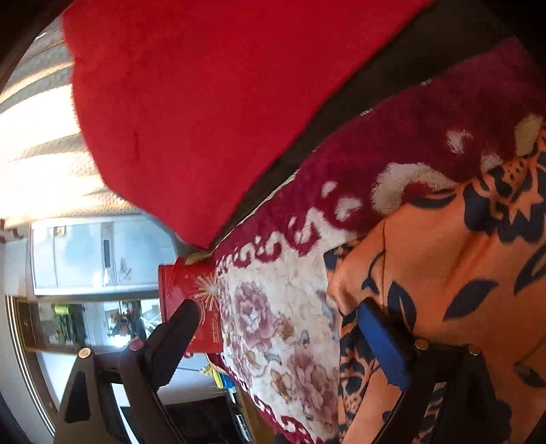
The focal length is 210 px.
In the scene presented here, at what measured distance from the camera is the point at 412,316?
0.249ft

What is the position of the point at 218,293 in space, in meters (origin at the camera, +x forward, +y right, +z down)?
(0.639, -0.184, 0.179)

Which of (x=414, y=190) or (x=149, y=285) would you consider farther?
(x=149, y=285)

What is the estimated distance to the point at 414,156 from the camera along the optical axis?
0.358ft

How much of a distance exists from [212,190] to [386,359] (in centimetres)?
36.4

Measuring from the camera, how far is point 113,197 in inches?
31.15

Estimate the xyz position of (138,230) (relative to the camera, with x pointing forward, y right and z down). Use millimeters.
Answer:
(990, -764, -40)

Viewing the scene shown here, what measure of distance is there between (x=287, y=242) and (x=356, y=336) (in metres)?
0.15

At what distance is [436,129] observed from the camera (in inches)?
3.58

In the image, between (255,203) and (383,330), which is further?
(255,203)

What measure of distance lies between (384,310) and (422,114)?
0.13 meters

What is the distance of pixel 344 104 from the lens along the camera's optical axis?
154 mm

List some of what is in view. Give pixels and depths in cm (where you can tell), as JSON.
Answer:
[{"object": "orange garment", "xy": [461, 266]}, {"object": "red box", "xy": [178, 286], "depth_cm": 59.7}]

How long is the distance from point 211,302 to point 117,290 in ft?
2.51

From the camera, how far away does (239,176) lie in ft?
1.01

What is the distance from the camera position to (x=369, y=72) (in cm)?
11.6

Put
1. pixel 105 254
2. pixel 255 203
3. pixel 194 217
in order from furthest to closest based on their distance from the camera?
1. pixel 105 254
2. pixel 194 217
3. pixel 255 203

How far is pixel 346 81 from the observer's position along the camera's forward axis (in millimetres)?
135
